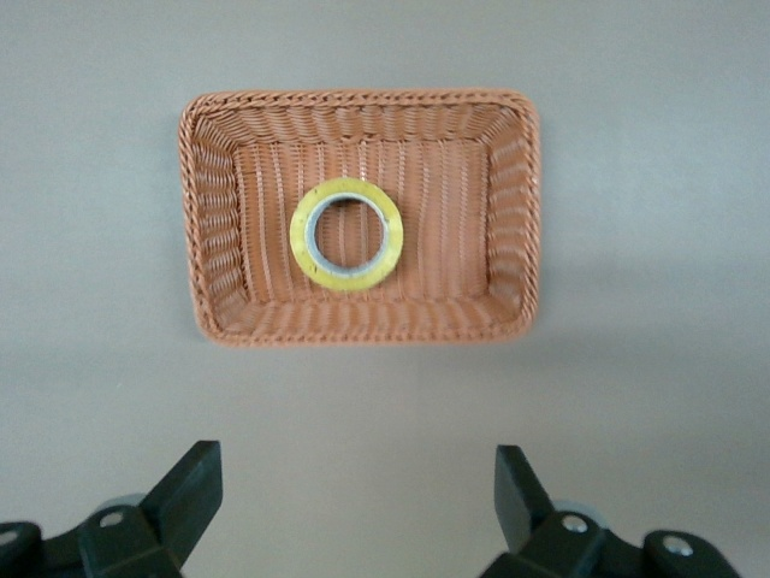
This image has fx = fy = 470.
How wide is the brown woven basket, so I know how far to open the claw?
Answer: 24.5 centimetres
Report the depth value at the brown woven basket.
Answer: 50.7 centimetres
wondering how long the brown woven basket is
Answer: 34.6 centimetres
